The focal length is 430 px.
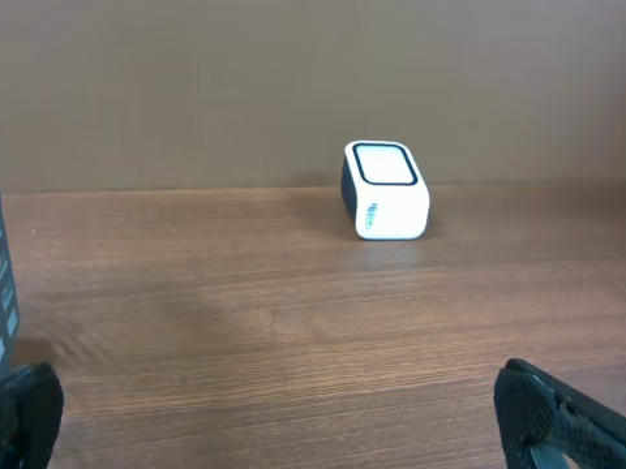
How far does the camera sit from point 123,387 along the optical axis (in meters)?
0.29

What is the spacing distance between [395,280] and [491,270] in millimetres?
117

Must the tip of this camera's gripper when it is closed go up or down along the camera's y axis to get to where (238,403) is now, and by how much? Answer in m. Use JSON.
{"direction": "down", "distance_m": 0.085}

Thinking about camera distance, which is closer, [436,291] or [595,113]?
[436,291]

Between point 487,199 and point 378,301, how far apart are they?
34.1 centimetres

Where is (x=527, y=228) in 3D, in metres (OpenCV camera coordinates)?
(0.287, -0.008, 0.588)

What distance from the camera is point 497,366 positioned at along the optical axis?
0.35 meters

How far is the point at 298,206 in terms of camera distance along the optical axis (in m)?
0.58

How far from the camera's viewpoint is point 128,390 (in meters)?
0.29

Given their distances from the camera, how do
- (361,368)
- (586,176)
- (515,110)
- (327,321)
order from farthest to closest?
(586,176)
(515,110)
(327,321)
(361,368)

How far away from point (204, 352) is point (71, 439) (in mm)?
108

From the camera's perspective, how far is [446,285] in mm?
449

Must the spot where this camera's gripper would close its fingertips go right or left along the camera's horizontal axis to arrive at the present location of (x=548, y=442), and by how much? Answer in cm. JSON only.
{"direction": "right", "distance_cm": 5.0}

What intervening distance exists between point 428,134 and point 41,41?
0.53 metres

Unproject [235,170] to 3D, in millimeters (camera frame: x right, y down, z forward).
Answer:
(-113, -94, 611)

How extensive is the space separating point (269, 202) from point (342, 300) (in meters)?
0.22

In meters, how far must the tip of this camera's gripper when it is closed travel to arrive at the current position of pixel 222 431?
0.21

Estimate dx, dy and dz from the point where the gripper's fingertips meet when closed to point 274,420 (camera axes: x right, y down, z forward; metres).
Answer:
(-0.018, 0.092, 0.190)

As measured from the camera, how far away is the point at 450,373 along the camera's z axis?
34.2 cm

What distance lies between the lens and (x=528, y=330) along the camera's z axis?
398 mm

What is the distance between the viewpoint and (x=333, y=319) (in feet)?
1.26

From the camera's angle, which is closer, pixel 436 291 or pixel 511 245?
pixel 436 291

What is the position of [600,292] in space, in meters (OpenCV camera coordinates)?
(0.303, 0.061, 0.466)

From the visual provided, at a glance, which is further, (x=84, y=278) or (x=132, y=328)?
(x=84, y=278)

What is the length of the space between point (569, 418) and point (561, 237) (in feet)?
1.88

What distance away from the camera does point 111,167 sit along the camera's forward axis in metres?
0.56

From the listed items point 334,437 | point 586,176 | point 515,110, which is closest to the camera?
point 334,437
